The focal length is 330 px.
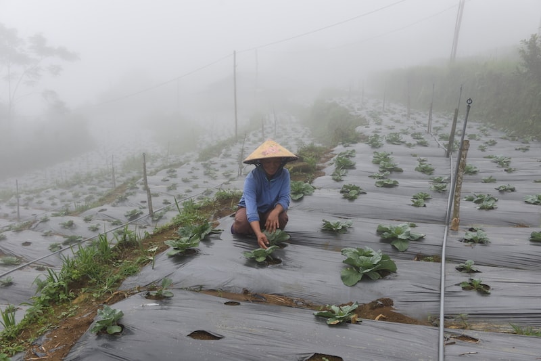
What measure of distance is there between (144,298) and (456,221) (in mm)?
3382

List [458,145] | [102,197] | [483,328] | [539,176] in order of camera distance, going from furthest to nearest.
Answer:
[102,197] > [458,145] > [539,176] > [483,328]

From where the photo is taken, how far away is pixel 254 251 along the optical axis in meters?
3.04

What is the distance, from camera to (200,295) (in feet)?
8.50

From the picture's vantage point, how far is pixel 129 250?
155 inches

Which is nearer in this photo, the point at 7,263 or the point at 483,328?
the point at 483,328

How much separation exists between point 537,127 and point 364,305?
12865 mm

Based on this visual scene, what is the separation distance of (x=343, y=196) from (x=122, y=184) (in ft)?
43.2

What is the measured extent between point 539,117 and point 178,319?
47.7ft

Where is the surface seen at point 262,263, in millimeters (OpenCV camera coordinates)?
(-71, 754, 3025)

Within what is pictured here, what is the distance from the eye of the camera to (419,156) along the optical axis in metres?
8.70

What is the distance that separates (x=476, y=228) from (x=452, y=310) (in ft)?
6.13

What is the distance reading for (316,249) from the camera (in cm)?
339

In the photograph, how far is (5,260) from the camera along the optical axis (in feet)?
23.6

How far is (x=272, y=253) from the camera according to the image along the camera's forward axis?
126 inches

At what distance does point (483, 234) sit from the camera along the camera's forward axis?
11.4ft

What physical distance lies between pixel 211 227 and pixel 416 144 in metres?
8.36

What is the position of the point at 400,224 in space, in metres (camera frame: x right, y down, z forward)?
(1.57, 0.53, 4.03)

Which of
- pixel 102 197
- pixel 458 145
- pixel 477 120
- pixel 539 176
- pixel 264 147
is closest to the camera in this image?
pixel 264 147

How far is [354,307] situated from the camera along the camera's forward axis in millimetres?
2270

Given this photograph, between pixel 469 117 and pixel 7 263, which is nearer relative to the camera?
pixel 7 263

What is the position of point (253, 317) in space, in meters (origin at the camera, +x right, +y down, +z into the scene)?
(-0.12, 0.92, 2.23)

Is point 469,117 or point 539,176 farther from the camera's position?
point 469,117
